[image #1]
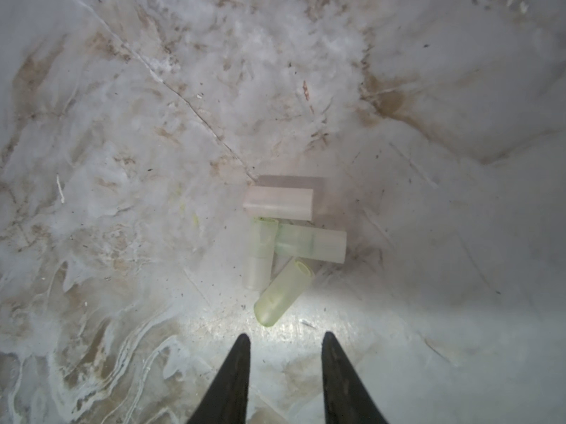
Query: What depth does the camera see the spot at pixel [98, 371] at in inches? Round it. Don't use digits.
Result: Seven inches.
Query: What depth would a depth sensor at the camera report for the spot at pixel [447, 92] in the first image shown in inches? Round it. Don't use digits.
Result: Four inches.
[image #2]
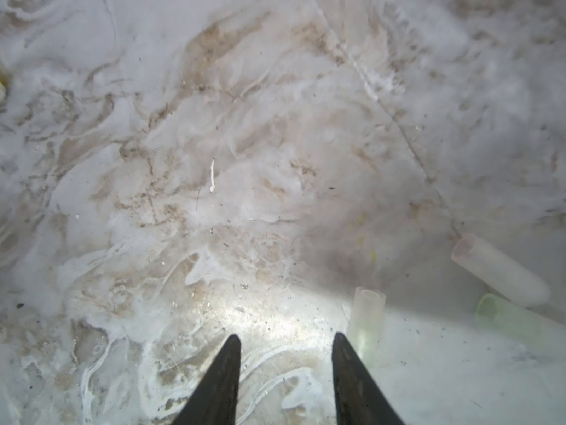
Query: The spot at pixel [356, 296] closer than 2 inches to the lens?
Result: No.
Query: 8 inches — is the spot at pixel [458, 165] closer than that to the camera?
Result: Yes.
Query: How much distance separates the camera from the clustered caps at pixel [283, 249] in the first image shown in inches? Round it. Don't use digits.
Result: Five inches.
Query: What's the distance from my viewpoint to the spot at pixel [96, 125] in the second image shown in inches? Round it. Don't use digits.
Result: Seven inches.
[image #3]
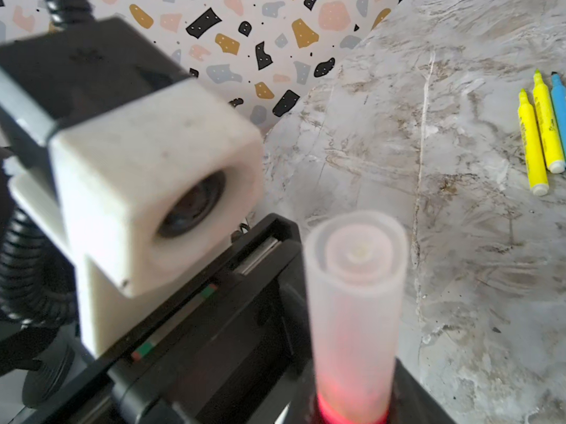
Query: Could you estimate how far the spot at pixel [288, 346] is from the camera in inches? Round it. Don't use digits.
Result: Six inches.
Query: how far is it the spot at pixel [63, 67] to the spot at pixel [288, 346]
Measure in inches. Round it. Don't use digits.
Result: Five inches.
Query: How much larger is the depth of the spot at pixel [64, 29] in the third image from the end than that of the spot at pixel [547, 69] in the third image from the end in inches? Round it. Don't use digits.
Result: Two inches.
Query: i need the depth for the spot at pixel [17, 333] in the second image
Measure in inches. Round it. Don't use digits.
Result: Eight inches.
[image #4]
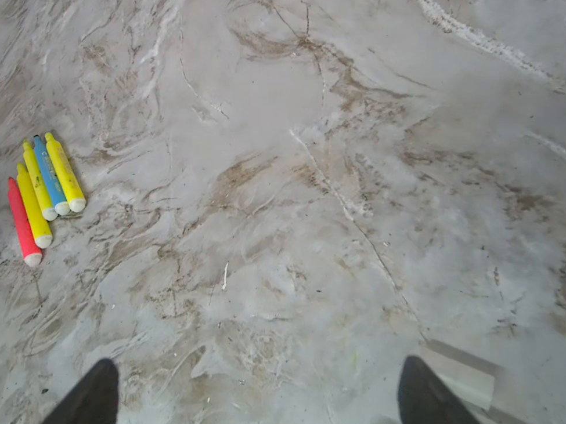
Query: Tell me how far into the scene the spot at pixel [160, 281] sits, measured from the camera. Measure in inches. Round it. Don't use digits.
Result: Thirteen inches.
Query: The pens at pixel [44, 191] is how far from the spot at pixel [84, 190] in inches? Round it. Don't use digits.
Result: Two inches.
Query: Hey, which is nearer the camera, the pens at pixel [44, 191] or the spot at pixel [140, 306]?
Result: The spot at pixel [140, 306].
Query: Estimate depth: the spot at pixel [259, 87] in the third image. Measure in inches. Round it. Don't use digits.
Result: Twenty-six inches.
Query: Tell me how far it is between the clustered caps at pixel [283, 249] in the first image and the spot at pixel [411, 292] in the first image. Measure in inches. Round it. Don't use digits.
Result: Three inches.
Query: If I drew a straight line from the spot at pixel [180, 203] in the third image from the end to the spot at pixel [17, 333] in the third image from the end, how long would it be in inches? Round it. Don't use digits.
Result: Seven inches.
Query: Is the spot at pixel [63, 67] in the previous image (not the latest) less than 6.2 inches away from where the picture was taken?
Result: Yes.
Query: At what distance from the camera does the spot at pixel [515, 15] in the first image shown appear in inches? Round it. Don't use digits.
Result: Four inches.
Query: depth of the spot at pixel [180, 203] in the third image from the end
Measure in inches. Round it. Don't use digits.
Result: Six inches.
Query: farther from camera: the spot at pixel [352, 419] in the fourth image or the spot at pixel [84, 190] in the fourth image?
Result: The spot at pixel [84, 190] in the fourth image.
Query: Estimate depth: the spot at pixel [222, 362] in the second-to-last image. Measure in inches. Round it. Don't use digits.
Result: Five inches.
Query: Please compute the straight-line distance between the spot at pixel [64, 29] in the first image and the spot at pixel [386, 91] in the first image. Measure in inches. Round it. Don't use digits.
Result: Eight inches.
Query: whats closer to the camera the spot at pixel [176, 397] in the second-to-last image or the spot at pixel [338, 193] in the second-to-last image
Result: The spot at pixel [176, 397] in the second-to-last image.
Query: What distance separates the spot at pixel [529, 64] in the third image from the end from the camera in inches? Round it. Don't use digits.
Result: Four inches.
